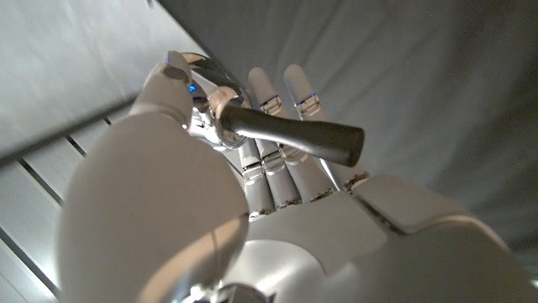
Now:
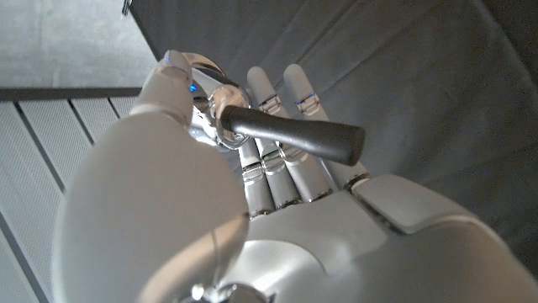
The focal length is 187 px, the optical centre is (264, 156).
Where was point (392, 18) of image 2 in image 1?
out of view
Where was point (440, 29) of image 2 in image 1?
out of view
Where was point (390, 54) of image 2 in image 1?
out of view
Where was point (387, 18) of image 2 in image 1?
out of view
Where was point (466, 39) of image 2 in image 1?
out of view
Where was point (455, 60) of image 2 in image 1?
out of view
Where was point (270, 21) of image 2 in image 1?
out of view
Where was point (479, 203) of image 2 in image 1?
out of view
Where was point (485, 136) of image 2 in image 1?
out of view
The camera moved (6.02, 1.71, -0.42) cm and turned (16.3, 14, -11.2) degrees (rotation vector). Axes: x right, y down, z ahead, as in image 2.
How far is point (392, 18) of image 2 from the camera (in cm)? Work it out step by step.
Same point in image 1: out of view, so can't triangulate
Depth by eye ≈ 38.3 cm
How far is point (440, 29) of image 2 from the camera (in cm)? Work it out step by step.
Same point in image 1: out of view, so can't triangulate
Depth by eye ≈ 35.7 cm
